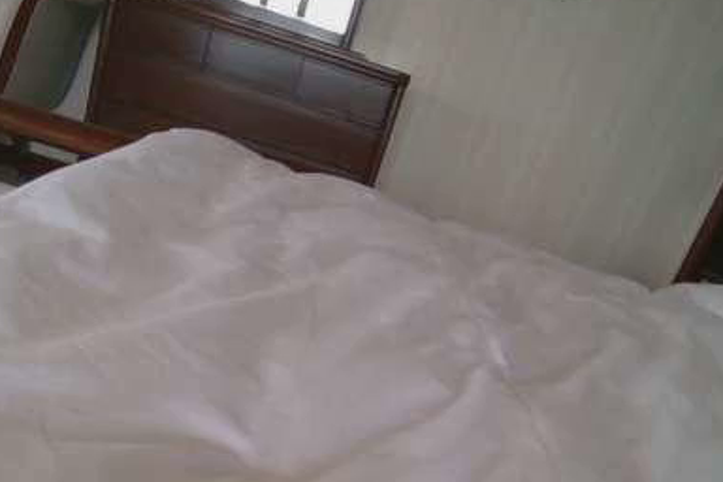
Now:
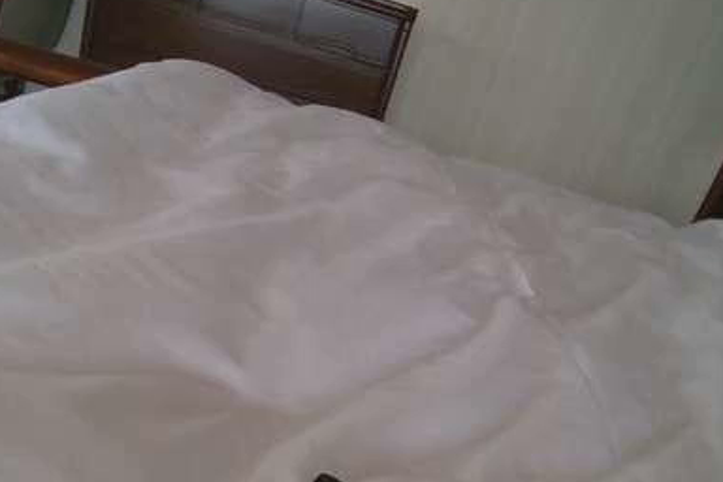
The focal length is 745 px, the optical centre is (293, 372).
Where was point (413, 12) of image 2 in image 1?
[405, 77]
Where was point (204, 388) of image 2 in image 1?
[215, 453]
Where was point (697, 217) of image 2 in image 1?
[676, 277]
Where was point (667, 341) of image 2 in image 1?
[626, 408]
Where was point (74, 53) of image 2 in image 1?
[82, 112]
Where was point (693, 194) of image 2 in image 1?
[675, 253]
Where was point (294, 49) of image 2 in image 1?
[292, 110]
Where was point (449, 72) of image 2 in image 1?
[440, 133]
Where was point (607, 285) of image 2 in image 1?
[575, 353]
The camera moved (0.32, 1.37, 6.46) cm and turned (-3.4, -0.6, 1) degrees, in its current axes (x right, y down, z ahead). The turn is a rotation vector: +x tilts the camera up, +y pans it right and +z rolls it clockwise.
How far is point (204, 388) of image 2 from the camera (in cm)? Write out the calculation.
Same point in image 1: (215, 453)
Lens distortion: small
Corrected for the turn = (215, 453) rotated by (3.4, 0.6, -1) degrees = (224, 410)
Parallax in y = 410 - 388 = 22 px
Pixels from centre = 410 - 372 = 38 px
Depth = (focal length * move down - pixels from centre * move ahead) / parallax = (745 * 1.37 - 38 * 6.46) / 22 = (1020.65 - 245.48) / 22 = 775.17 / 22 = 35.2 cm
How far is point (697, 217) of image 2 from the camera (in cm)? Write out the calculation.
Same point in image 1: (676, 277)
Lens distortion: small
Corrected for the turn = (676, 277) rotated by (3.4, 0.6, -1) degrees = (688, 224)
Parallax in x = 688 - 697 = -9 px, too small to triangulate
Depth by eye ~ 340.2 cm
